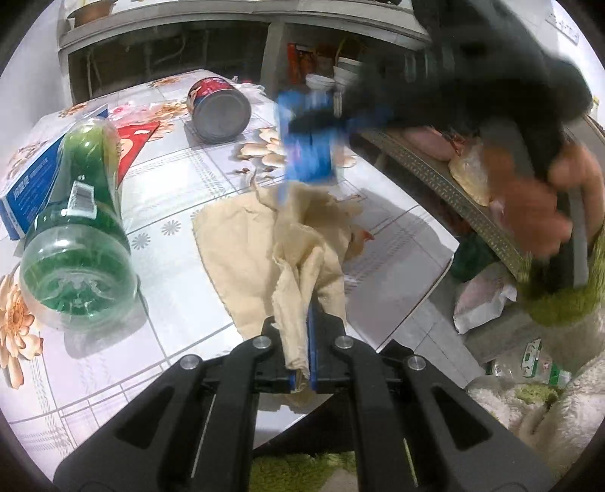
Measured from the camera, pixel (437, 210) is 79.2 cm away.
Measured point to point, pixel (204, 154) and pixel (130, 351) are 19.4 cm apart.
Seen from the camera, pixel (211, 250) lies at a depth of 14.2 cm.
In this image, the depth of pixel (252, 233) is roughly 15.3 cm.
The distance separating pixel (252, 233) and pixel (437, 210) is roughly 85.1 cm.
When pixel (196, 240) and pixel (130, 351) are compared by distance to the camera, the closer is pixel (130, 351).
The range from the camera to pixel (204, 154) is 21.3 cm.
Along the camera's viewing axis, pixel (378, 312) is 14.1 cm out.
